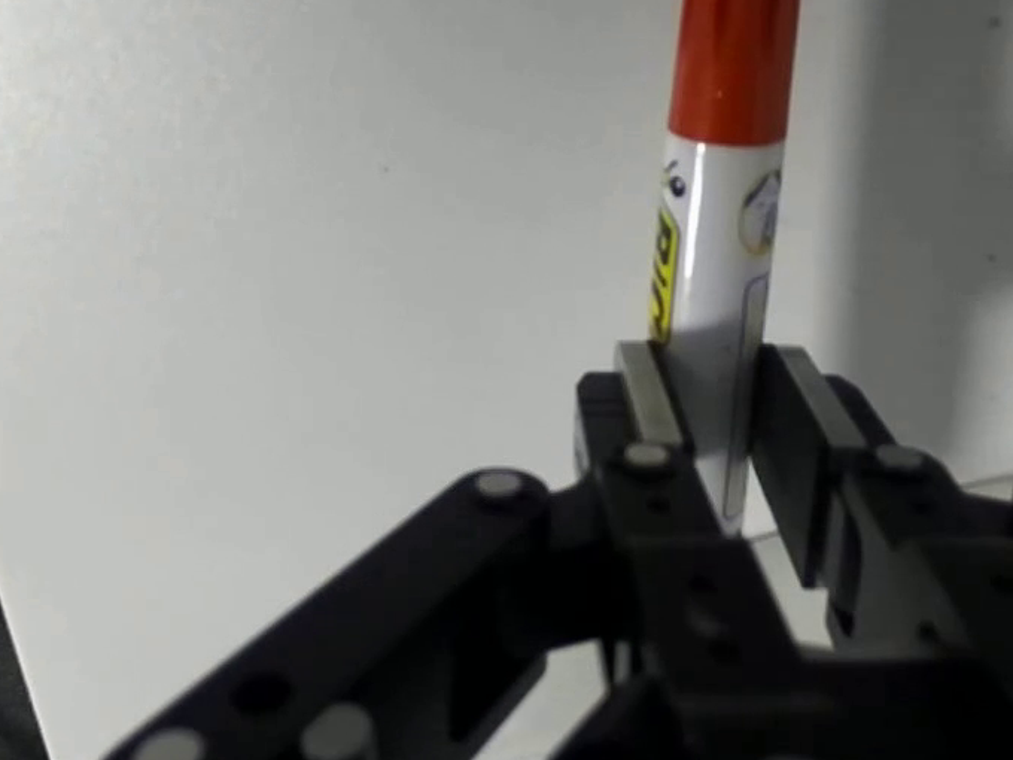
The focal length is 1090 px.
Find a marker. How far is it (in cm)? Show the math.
Location: (723, 157)
Edges: (663, 184), (779, 197)
Span in the image = √((779 - 663)² + (197 - 184)²) = 117 px
True span ≈ 1.6 cm
Depth = focal length · true span / span in the image = 1090 · 1.6 / 117 = 14.9 cm
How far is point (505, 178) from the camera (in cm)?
20.6
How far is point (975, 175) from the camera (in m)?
0.196
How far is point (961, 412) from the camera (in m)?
0.220
